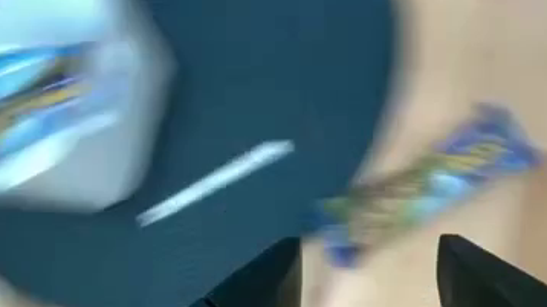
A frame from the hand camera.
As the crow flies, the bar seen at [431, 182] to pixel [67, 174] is 0.210m.
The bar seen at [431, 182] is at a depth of 0.292m.
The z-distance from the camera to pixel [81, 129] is 0.277m.
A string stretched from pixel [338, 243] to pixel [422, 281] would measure 0.054m.
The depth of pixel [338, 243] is 0.294m.
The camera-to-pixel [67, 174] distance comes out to 0.289m.
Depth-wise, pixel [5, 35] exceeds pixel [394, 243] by 0.112m.
